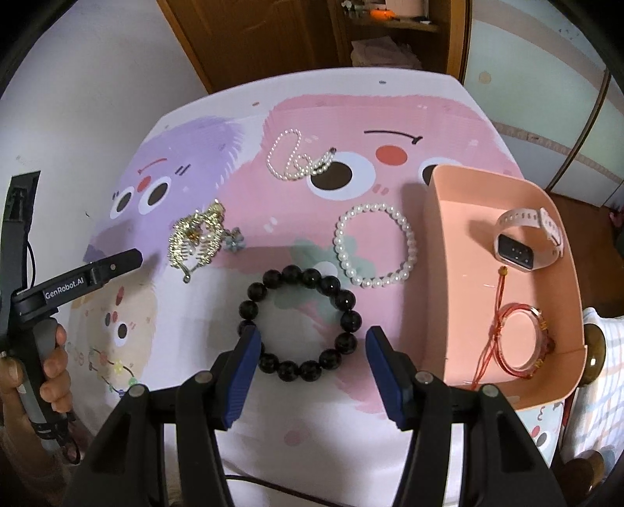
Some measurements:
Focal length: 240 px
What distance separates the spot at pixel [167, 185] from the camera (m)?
0.278
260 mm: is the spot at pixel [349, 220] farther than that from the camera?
No.
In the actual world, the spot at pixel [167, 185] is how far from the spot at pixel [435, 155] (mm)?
346
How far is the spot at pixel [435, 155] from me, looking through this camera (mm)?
213
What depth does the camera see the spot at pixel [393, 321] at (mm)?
161
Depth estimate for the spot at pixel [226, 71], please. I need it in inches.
39.5
